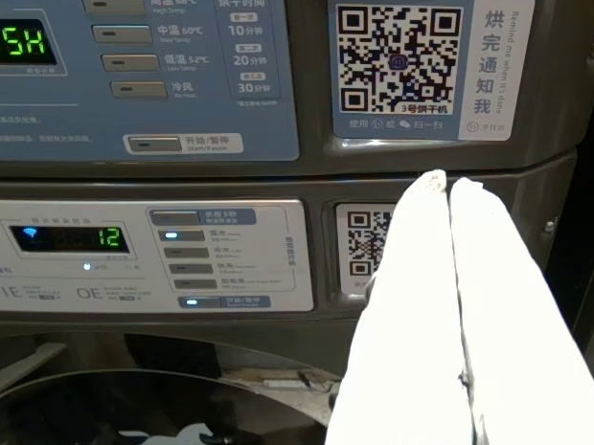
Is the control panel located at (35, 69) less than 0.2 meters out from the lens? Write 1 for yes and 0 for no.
0

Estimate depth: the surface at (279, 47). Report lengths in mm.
316 millimeters

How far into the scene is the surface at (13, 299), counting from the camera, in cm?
47.5 centimeters

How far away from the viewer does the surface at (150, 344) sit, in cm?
52.2 centimeters

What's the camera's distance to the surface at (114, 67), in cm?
33.3 centimeters

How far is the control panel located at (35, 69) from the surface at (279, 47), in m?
0.124 meters

